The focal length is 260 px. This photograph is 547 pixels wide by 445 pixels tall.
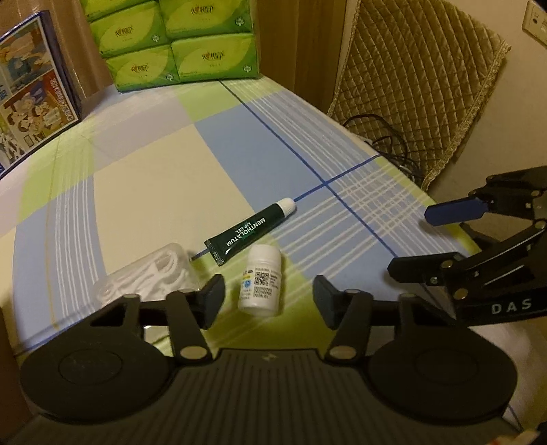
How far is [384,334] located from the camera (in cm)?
16.1

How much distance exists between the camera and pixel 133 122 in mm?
318

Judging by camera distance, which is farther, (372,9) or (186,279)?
(372,9)

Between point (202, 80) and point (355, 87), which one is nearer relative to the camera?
point (202, 80)

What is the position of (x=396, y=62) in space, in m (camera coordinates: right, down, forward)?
(0.340, -0.413, 0.528)

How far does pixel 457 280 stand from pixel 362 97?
72.9 centimetres

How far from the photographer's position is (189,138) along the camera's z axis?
28.9 centimetres

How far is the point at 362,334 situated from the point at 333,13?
86.7 cm

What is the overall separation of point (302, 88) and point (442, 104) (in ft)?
1.49

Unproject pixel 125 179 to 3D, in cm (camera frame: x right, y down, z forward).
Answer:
(-16.3, -4.2, 25.4)

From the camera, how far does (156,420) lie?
35 mm

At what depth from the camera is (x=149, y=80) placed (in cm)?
36.1

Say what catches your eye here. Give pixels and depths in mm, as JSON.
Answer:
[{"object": "white bottle", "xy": [261, 281], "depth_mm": 165}]

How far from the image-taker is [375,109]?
2.174ft

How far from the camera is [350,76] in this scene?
671 millimetres

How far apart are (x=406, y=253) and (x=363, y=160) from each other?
0.12 m

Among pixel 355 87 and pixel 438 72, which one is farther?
pixel 355 87

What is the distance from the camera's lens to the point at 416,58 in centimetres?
46.9
